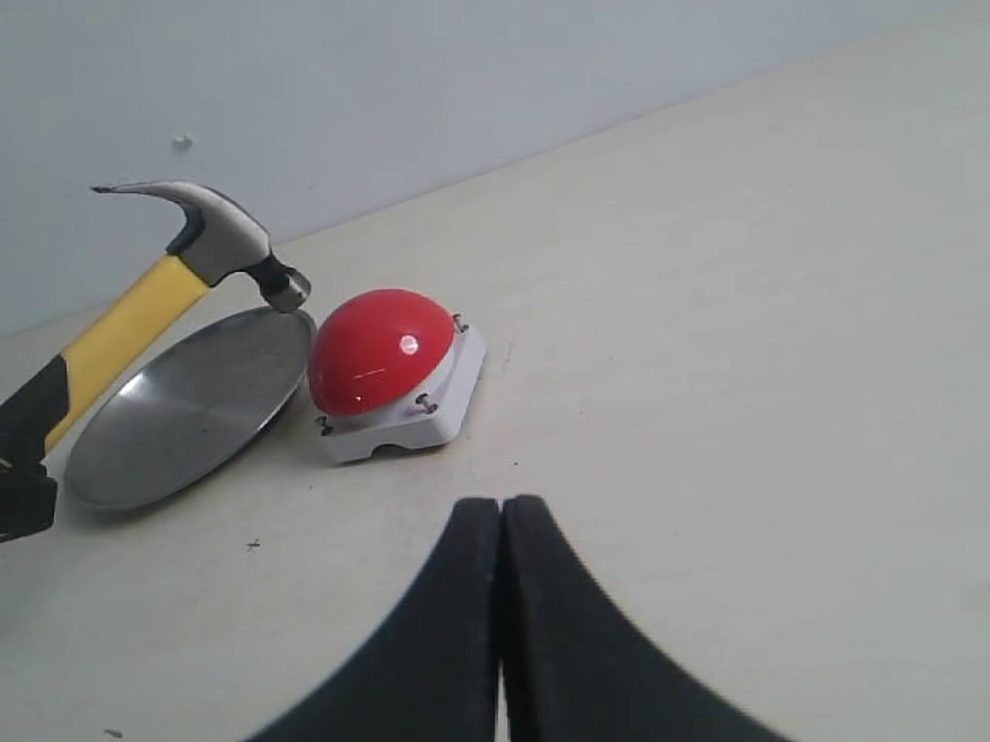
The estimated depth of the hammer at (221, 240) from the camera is 42 centimeters.
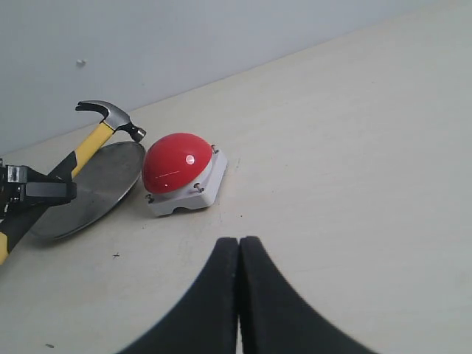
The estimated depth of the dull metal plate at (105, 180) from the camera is 59 centimeters.
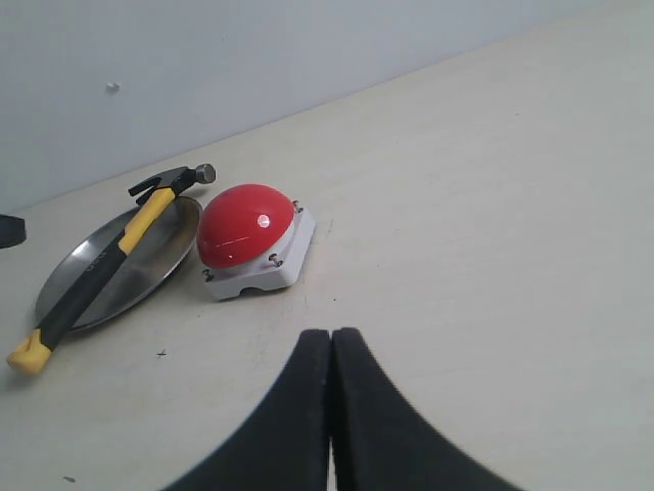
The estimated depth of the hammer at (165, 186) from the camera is 58 centimeters.
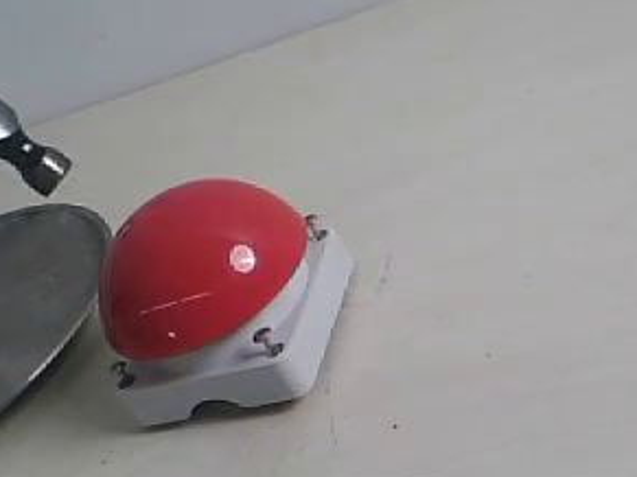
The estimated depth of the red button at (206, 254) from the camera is 41 centimeters.
